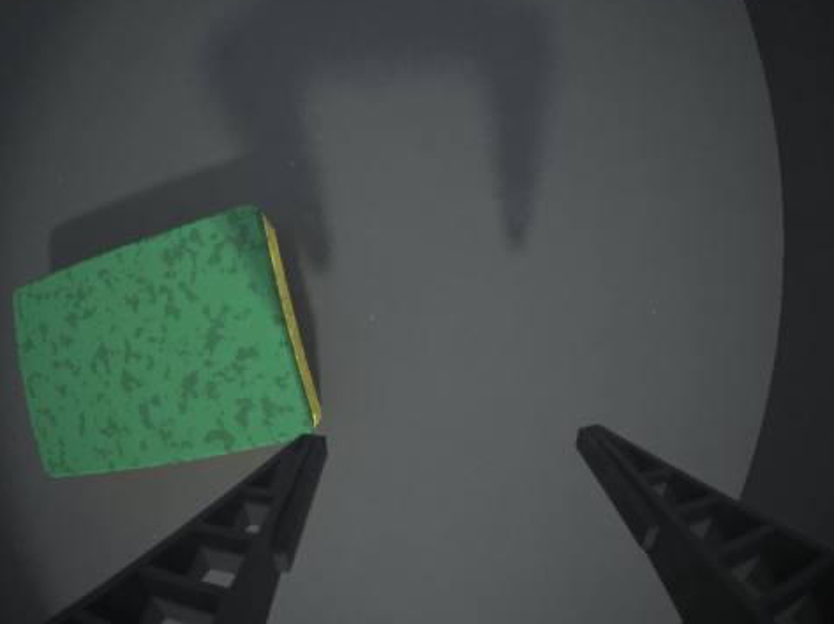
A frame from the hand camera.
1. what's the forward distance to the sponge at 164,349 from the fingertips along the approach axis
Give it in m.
0.018 metres
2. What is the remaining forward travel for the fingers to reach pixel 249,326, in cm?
2.3 centimetres
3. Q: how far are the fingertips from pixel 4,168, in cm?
23.7 centimetres
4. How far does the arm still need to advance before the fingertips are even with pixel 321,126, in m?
0.073 metres
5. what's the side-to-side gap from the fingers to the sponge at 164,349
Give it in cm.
Left: 8.1 centimetres
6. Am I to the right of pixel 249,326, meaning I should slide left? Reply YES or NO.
YES
